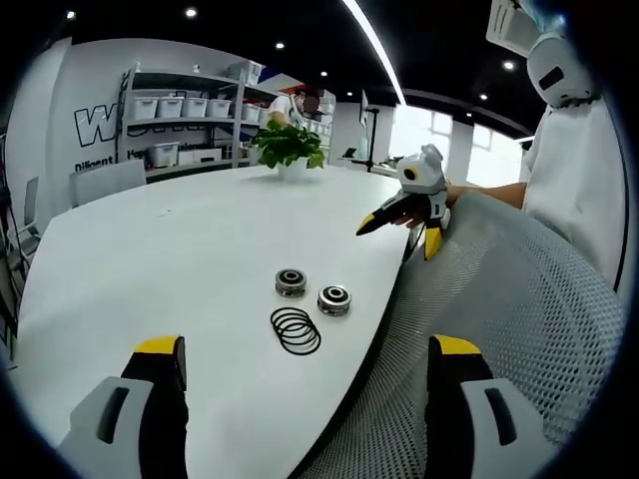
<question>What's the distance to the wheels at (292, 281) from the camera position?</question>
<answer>~10.7 in</answer>
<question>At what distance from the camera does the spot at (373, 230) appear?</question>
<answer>~15.6 in</answer>
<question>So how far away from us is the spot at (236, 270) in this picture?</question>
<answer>~12.0 in</answer>
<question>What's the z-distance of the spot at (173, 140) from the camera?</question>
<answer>~77.6 in</answer>
